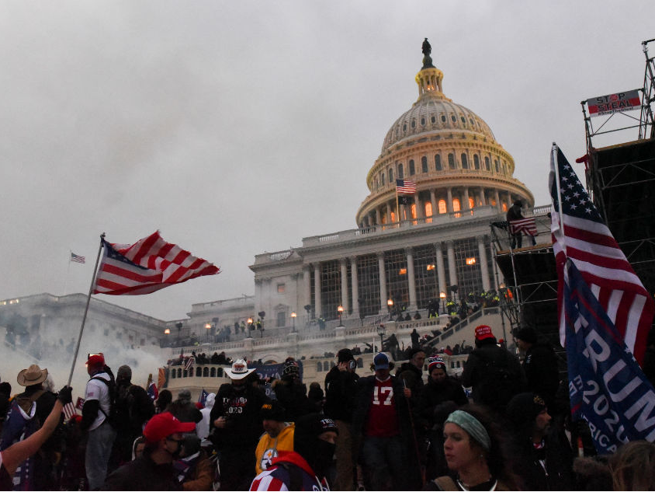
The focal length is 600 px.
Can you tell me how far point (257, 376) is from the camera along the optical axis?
28.1ft

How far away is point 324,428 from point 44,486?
512 cm

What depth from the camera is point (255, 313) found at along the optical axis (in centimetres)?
6903

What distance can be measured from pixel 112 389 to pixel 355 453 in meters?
3.49

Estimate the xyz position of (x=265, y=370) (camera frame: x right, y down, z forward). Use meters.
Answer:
(-2.44, 4.86, 23.42)

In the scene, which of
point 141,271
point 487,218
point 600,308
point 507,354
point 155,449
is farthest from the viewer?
point 487,218

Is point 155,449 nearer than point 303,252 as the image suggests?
Yes

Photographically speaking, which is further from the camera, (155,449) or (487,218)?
(487,218)

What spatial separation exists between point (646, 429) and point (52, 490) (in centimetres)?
828

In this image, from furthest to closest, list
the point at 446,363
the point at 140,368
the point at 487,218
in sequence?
the point at 487,218 > the point at 140,368 > the point at 446,363

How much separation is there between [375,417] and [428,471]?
128 centimetres

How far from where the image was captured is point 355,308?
61832mm

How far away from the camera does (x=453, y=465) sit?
3.50 meters

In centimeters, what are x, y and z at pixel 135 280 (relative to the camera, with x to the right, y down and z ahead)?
(-431, 77, 1345)

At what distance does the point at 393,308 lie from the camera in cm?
5910

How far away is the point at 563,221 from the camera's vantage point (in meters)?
7.55

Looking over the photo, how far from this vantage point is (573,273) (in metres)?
6.70

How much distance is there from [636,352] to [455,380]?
2.33 meters

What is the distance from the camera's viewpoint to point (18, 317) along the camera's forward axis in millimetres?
59621

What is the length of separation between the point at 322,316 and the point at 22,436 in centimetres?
5554

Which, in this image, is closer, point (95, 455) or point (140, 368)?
point (95, 455)

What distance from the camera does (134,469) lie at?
4.45 meters

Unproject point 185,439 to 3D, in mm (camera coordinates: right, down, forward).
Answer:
(-1579, 2155, 6682)
